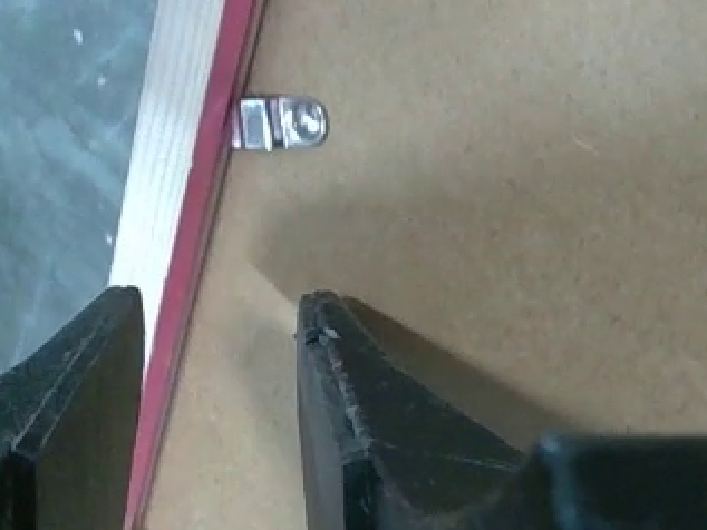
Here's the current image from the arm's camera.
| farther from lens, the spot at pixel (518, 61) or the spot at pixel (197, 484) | the spot at pixel (197, 484) |
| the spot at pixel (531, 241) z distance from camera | 12.7 cm |
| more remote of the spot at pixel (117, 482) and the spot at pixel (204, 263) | the spot at pixel (204, 263) |
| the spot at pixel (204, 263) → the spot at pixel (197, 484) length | 5.0 cm |
